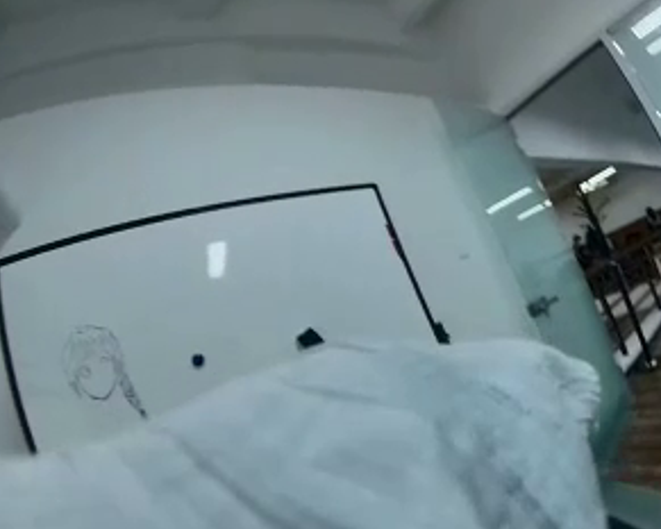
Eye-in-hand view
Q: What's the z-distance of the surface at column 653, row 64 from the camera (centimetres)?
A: 123.7 centimetres.
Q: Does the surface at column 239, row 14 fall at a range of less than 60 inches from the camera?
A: No.
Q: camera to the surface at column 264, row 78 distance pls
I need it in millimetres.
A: 1853 millimetres.
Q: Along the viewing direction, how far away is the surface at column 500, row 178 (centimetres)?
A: 199.7 centimetres.
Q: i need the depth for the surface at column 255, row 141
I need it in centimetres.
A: 159.6 centimetres.
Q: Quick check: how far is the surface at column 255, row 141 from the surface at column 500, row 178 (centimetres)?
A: 145.7 centimetres.
